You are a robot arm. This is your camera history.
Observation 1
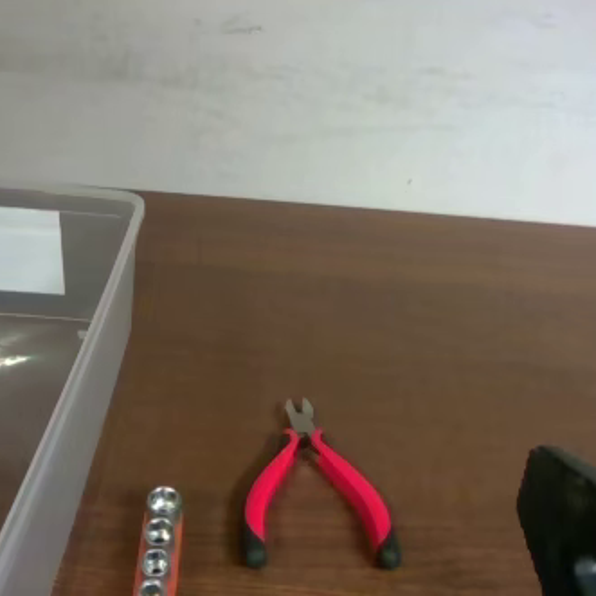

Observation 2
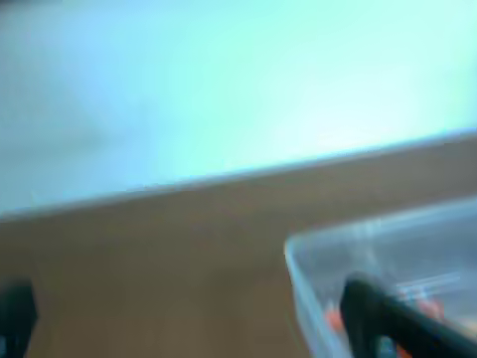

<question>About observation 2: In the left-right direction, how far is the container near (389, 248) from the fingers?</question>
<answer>Right: 21.2 cm</answer>
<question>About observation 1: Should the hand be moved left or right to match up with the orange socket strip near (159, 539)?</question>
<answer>Left</answer>
